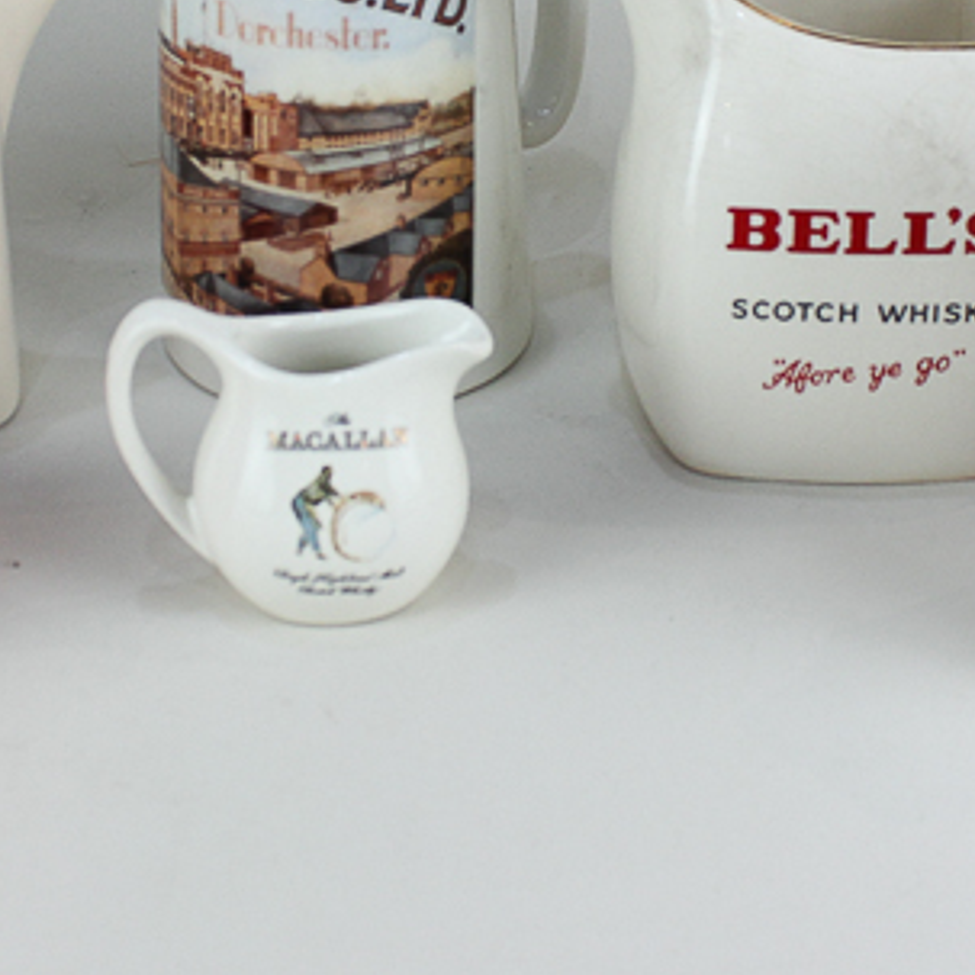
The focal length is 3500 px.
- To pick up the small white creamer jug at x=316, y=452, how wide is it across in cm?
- 9.1 centimeters
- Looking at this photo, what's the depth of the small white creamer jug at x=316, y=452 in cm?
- 79.8 centimeters
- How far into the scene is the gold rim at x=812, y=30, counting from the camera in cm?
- 84.3 centimeters
